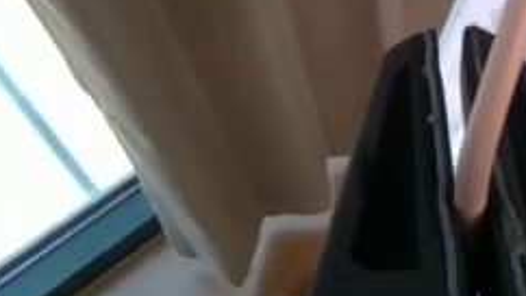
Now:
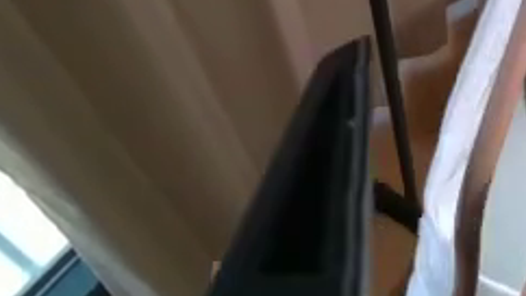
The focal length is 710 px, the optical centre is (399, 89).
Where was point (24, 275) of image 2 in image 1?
[85, 195]
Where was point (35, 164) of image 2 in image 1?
[120, 94]
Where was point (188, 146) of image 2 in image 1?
[265, 102]
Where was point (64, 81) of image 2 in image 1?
[161, 16]
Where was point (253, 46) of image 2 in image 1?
[347, 14]
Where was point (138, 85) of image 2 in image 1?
[230, 33]
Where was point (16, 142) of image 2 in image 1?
[106, 69]
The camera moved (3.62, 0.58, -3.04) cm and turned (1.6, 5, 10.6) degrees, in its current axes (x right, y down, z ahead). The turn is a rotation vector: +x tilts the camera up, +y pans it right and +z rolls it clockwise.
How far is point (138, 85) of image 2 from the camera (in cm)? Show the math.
Match in image 1: (230, 33)
Lens distortion: small
With the camera's turn undone = (230, 33) rotated by (-1.6, -5, -10.6) degrees = (158, 90)
Disparity in x = 158 - 138 = 20 px
Pixels from centre = 158 - 399 = -241 px
Depth = (focal length * move right - pixels from centre * move ahead) / disparity = (710 * 3.62 - (-241) * (-3.04)) / 20 = (2570.2 - 732.64) / 20 = 1837.56 / 20 = 91.9 cm
